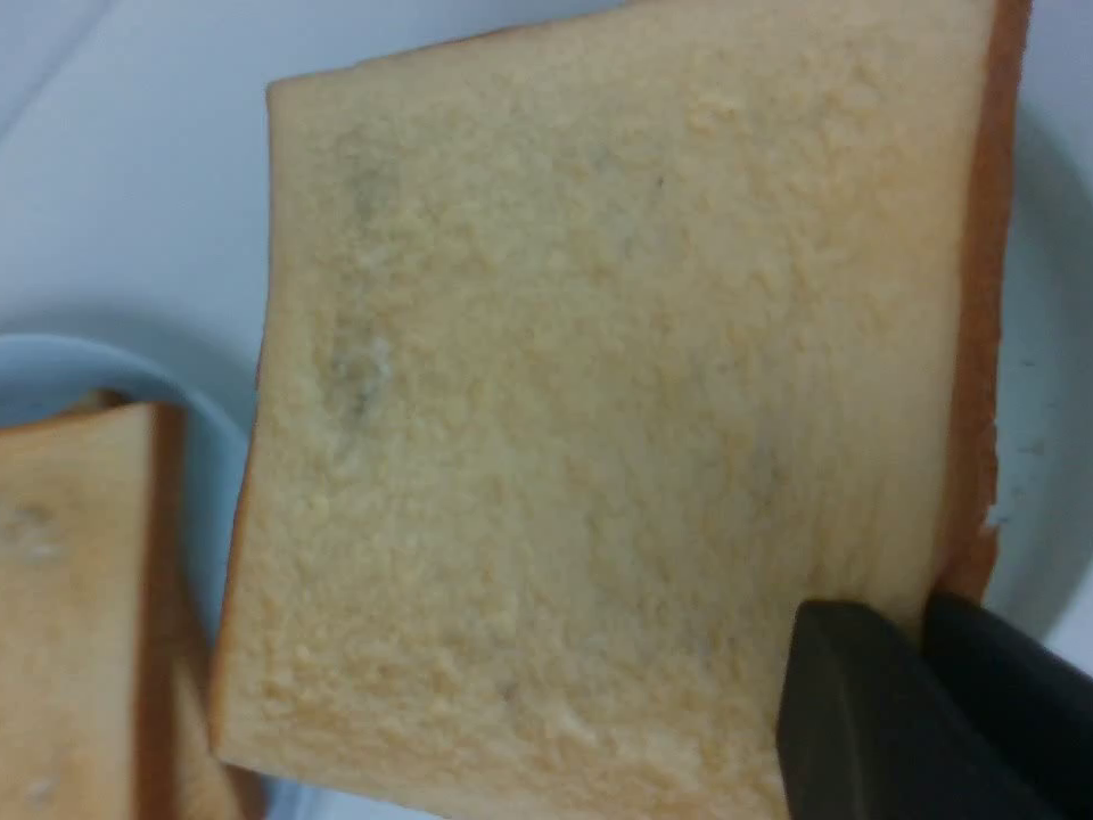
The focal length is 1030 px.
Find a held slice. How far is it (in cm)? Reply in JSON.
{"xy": [616, 399], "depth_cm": 13.2}
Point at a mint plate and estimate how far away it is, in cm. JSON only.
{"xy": [1060, 399], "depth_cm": 23.0}
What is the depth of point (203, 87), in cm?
30.8
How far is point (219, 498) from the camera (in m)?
0.27
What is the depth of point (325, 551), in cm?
15.0
